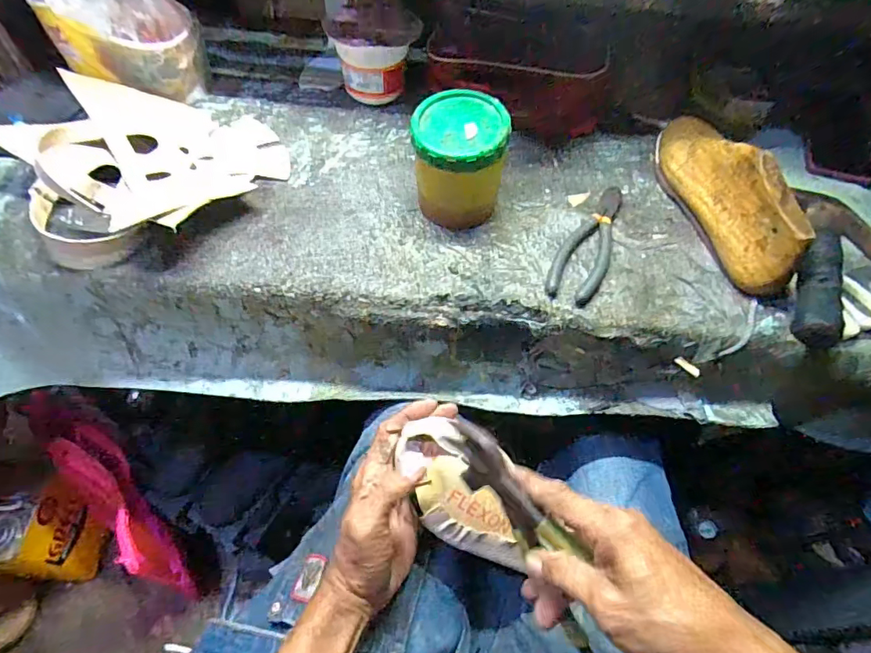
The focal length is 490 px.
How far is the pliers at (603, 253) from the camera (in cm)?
51.9
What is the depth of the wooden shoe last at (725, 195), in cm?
52.2
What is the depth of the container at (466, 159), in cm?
50.6
